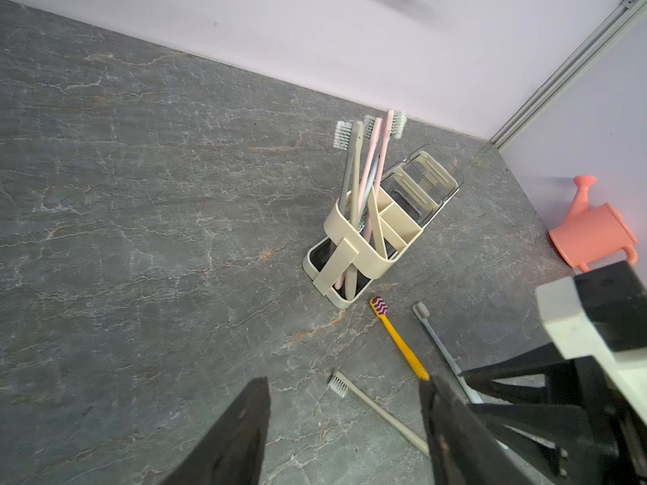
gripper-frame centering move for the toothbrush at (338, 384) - 0.1 inches to the left, 6.7 inches down
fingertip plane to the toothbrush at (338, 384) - 5.1 inches
